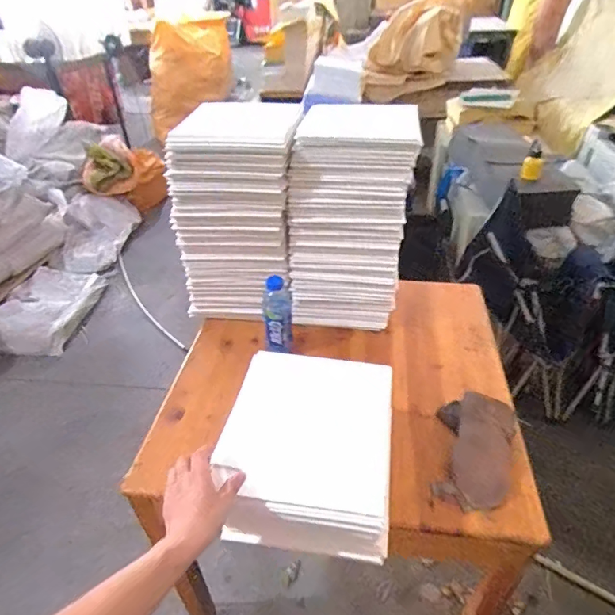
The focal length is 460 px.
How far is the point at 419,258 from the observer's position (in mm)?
2153

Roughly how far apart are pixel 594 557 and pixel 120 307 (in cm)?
240.2

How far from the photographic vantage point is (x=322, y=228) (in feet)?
3.586

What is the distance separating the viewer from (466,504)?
0.816 metres

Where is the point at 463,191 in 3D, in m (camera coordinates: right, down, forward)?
(0.681, -0.508, 2.005)

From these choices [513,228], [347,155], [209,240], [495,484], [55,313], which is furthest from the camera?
[55,313]

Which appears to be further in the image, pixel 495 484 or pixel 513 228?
pixel 513 228

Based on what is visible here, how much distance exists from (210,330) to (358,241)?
0.451 metres

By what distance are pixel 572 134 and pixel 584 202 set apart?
85.4cm

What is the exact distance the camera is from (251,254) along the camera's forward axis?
1148 millimetres

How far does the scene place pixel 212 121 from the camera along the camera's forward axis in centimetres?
117.3

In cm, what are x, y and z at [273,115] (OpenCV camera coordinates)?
(-9.5, -54.1, 129.0)

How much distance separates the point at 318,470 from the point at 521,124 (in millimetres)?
2384

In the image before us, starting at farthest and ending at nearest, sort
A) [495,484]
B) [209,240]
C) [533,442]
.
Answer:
[533,442]
[209,240]
[495,484]

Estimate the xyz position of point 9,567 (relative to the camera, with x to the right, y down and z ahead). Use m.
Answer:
(-1.018, 0.891, 1.569)

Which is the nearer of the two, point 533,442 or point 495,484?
point 495,484

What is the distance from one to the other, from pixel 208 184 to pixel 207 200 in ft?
0.130

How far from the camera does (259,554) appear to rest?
1.395 metres

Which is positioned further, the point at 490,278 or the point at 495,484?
the point at 490,278

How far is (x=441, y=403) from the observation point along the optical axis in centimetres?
102.2

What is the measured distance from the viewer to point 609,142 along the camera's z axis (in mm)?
1995

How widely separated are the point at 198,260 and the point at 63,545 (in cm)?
115.8

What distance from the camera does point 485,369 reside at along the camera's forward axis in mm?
1070
